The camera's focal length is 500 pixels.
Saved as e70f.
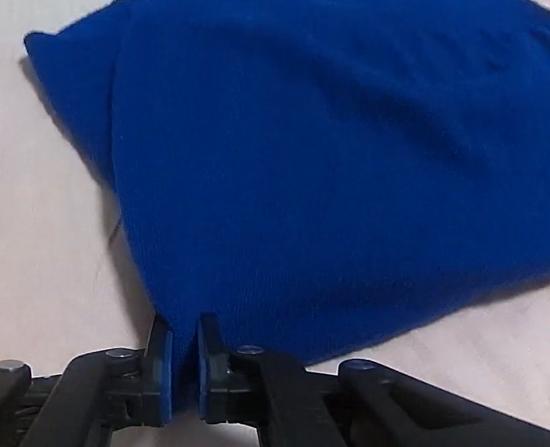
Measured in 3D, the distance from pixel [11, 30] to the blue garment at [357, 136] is 23 cm.
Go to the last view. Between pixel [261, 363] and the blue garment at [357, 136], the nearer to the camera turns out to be pixel [261, 363].
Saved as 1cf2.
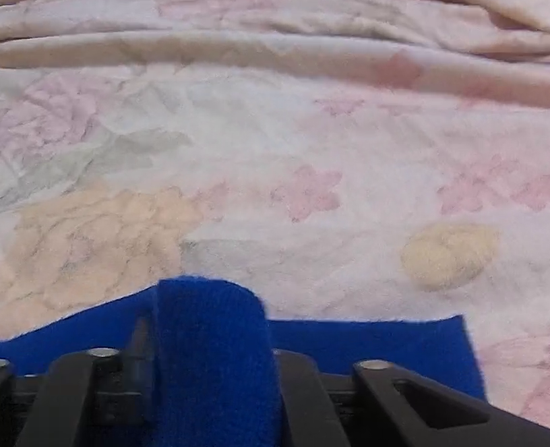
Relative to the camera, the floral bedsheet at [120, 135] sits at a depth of 26 cm.
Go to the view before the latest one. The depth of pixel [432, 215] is 20 cm.
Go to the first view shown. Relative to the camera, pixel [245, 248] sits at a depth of 17 cm.
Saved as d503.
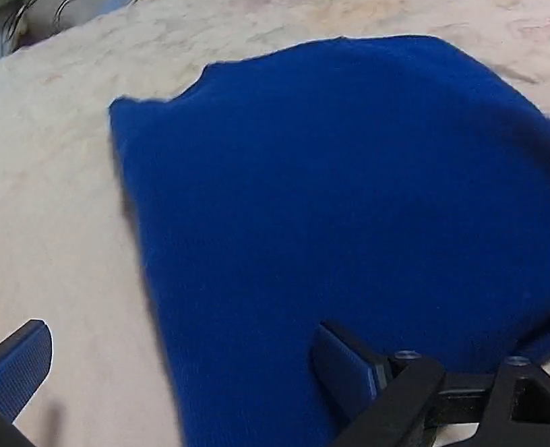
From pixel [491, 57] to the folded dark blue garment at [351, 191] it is 20 cm.
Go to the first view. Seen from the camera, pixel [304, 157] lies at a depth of 21 cm.
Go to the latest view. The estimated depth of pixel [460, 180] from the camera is 21 cm.
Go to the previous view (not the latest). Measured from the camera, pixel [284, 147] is 23 cm away.
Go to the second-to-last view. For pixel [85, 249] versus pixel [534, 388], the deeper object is pixel [85, 249].
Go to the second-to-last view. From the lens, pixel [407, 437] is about 7 cm away.
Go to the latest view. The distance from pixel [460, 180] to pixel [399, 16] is 26 cm.
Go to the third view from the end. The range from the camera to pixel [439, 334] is 18 cm.
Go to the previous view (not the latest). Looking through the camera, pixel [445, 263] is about 18 cm away.
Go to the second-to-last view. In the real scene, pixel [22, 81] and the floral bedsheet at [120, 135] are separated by 13 cm, point to point.
